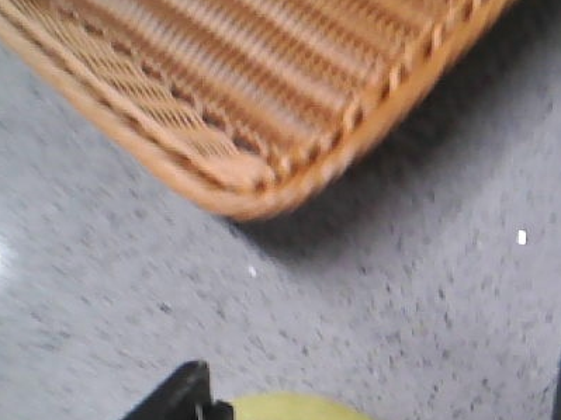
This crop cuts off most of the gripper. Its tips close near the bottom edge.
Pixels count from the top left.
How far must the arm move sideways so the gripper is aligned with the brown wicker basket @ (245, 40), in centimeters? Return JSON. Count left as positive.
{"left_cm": 6.5}
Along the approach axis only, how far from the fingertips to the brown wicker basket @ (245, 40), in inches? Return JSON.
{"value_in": 9.3}
